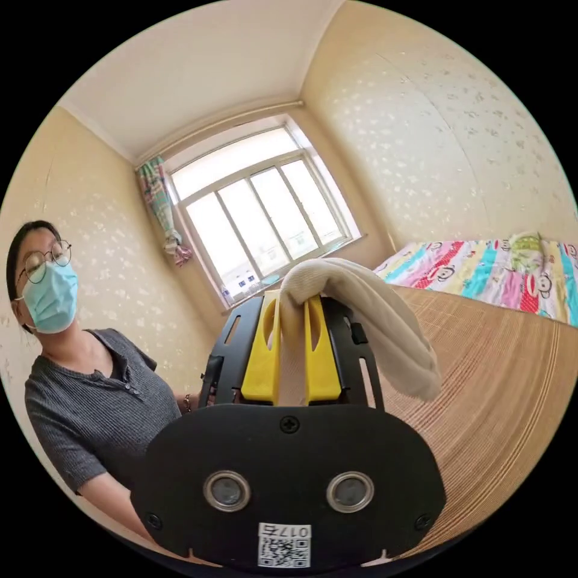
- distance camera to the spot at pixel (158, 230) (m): 1.441
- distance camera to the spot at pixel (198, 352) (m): 1.354
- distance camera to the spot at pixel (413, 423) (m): 0.295
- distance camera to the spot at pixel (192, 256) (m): 1.598
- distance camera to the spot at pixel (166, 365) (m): 0.885
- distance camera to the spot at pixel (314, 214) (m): 1.912
